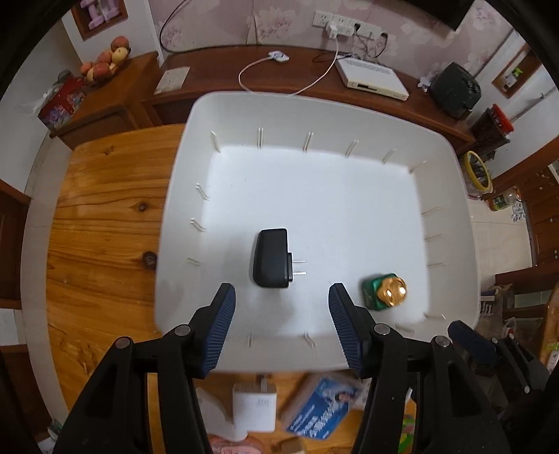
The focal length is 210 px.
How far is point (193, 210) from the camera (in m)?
0.196
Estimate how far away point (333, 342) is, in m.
0.186
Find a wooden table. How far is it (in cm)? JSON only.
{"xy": [97, 230], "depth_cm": 20.8}
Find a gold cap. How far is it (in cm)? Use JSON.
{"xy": [385, 291], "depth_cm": 18.6}
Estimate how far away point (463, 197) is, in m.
0.183
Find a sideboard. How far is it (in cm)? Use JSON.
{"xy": [279, 70], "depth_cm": 68.3}
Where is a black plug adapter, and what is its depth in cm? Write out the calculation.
Pixel: (271, 257)
Opposite edges: (272, 228), (272, 288)
Size in the image = 288 − 228 = 60 px
Real size ≈ 5.8 cm
Distance from the camera = focal length × real size ÷ size in the image = 210 × 5.8 ÷ 60 = 20.3 cm
